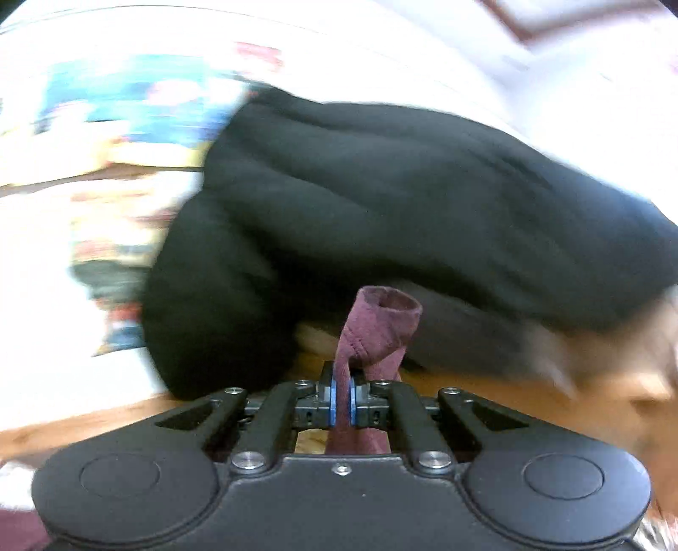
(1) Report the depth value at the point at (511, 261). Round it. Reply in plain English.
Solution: The camera sees the point at (511, 261) at a depth of 18 cm.
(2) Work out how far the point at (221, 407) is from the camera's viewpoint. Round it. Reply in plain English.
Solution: From where the picture was taken, the point at (221, 407) is about 8 cm away.
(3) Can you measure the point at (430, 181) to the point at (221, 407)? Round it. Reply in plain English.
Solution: The point at (430, 181) and the point at (221, 407) sit about 19 cm from each other.
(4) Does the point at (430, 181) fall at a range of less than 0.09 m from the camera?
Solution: nope
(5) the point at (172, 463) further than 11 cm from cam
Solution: nope
